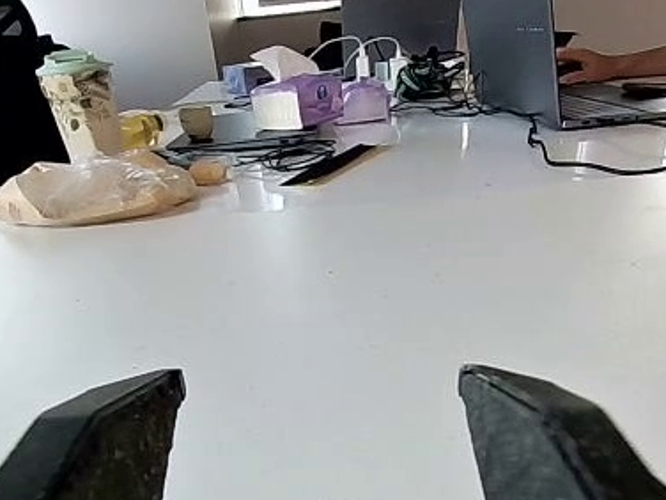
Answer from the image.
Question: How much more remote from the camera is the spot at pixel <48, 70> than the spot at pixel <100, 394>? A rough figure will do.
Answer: 0.62 meters

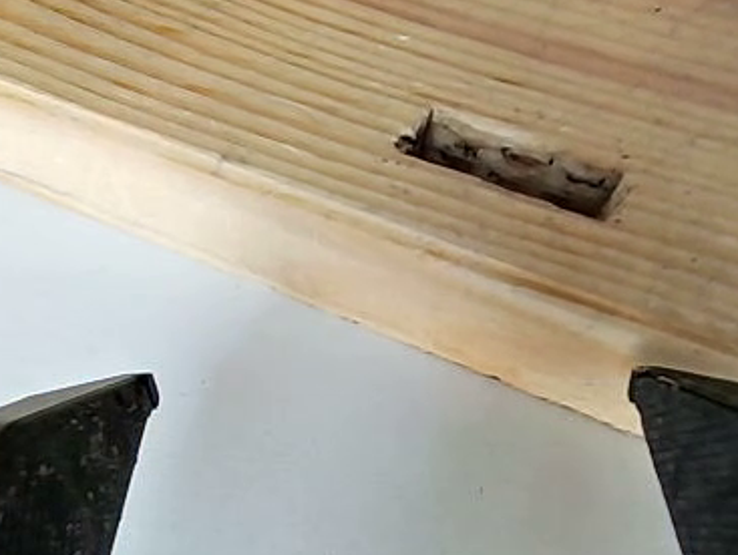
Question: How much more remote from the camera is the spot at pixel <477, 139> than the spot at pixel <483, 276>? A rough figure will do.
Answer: 0.02 meters

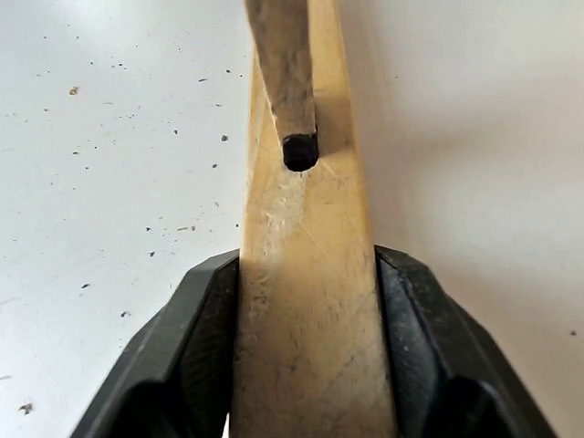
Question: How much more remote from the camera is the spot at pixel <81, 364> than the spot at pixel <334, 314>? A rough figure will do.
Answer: 0.02 meters

